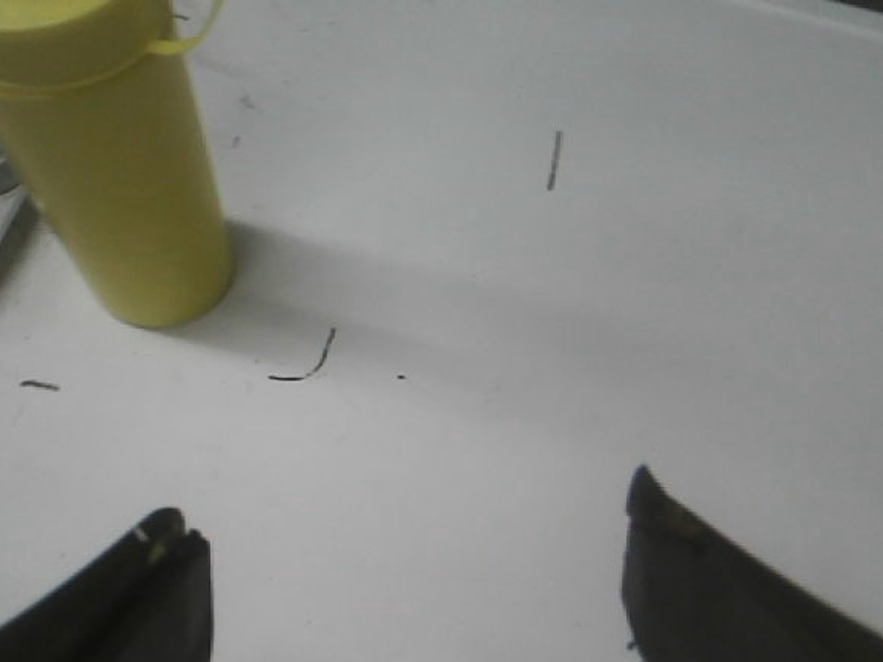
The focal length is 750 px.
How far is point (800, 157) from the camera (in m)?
0.398
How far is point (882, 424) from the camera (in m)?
0.337
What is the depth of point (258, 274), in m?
0.340
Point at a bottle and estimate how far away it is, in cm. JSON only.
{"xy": [80, 85], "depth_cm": 19.6}
